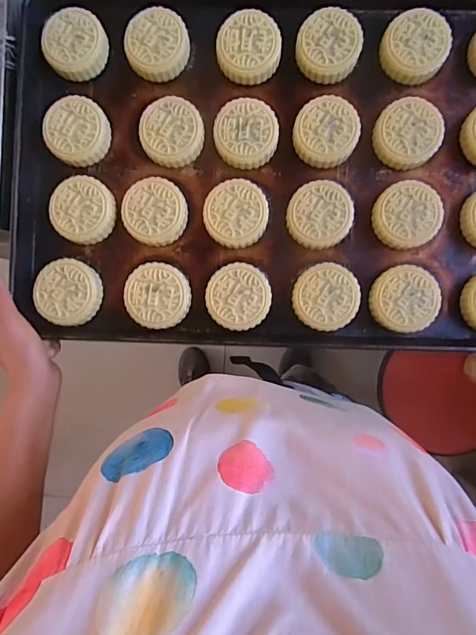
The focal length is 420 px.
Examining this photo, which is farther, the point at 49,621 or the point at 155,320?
the point at 155,320

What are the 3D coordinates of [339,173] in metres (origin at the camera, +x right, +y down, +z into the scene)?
(0.116, -0.164, 0.486)

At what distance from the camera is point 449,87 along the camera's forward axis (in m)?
0.48

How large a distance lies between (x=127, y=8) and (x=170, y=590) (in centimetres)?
56.0

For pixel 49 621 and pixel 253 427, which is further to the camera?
pixel 253 427

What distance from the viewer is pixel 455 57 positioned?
1.561 ft

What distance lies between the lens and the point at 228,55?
0.47 m

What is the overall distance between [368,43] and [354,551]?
51.4cm

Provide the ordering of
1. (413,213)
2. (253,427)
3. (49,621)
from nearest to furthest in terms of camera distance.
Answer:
(49,621)
(253,427)
(413,213)

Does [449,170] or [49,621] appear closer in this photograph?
[49,621]

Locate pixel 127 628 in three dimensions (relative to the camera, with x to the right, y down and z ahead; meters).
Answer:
(-0.047, 0.132, 0.177)

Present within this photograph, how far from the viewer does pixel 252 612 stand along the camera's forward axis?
0.19 m

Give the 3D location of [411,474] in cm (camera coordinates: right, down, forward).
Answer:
(10.7, 9.7, 25.8)

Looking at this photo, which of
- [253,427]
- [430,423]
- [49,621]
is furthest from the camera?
[430,423]

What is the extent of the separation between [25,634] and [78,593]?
0.02m

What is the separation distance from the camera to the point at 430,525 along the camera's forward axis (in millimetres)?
226

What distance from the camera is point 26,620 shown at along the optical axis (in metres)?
0.18

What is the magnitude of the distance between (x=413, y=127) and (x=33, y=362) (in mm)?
466

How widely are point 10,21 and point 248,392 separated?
492 mm

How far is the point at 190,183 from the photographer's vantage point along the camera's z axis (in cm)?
48.7

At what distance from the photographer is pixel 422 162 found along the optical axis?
1.520ft

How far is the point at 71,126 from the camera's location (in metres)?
0.47

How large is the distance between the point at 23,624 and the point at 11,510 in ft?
0.74
